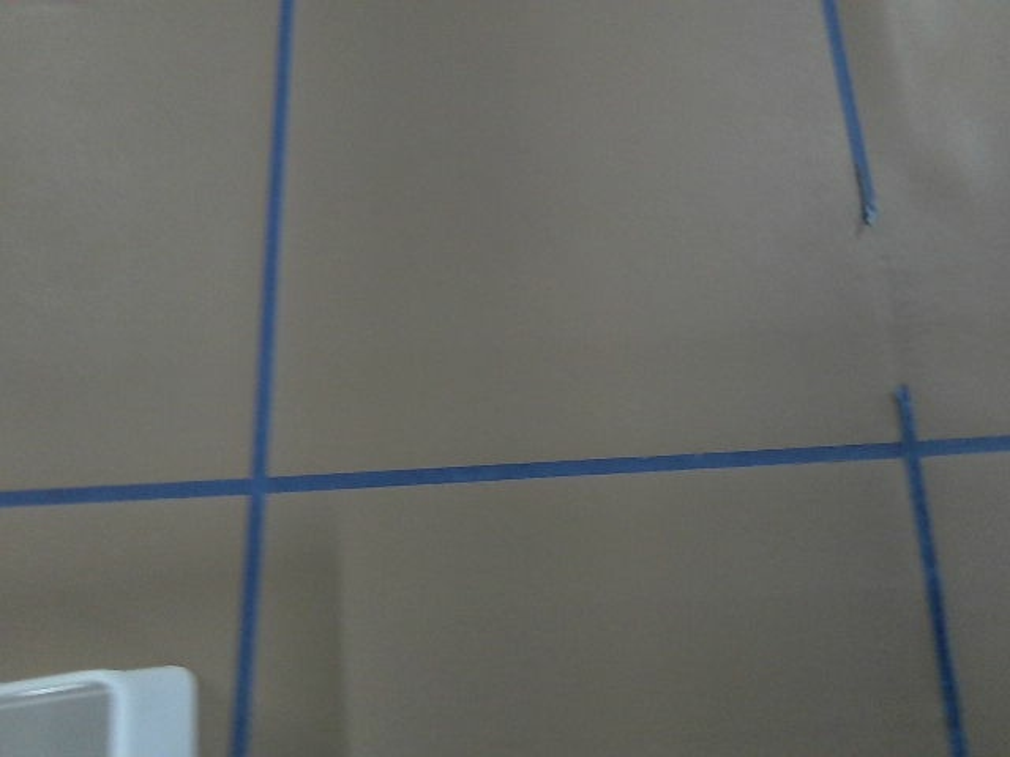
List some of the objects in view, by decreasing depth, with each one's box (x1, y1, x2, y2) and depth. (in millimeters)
1. blue tape strip: [822, 0, 877, 226], 518 mm
2. blue tape strip: [918, 435, 1010, 457], 446 mm
3. blue tape strip: [270, 443, 901, 494], 443 mm
4. blue tape strip: [0, 479, 251, 509], 421 mm
5. blue tape strip: [230, 0, 295, 757], 394 mm

